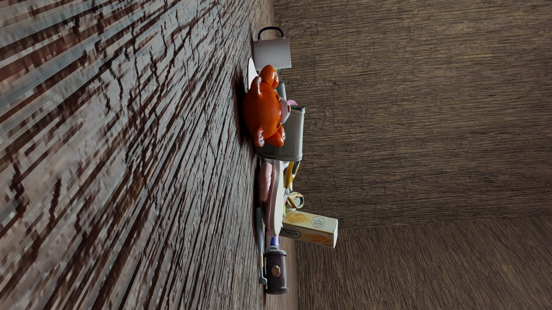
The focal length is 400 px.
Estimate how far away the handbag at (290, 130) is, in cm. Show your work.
Edges: (292, 105), (292, 161)
True size across the view ≈ 12.6 cm
Size in pixels = 161 - 105 = 56 px
Distance = focal length × true size / size in pixels = 400 × 12.6 / 56 = 90.0 cm
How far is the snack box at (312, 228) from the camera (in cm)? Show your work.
Edges: (282, 221), (337, 233)
True size across the view ≈ 19.3 cm
Size in pixels = √((337 - 282)² + (233 - 221)²) = 56 px
Distance = focal length × true size / size in pixels = 400 × 19.3 / 56 = 137.9 cm
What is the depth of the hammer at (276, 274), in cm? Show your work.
Edges: (275, 249), (276, 294)
True size across the view ≈ 11.6 cm
Size in pixels = √((276 - 275)² + (294 - 249)²) = 45 px
Distance = focal length × true size / size in pixels = 400 × 11.6 / 45 = 103.1 cm
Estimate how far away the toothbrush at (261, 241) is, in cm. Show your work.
Edges: (258, 207), (263, 284)
True size across the view ≈ 15.8 cm
Size in pixels = √((263 - 258)² + (284 - 207)²) = 77 px
Distance = focal length × true size / size in pixels = 400 × 15.8 / 77 = 82.1 cm
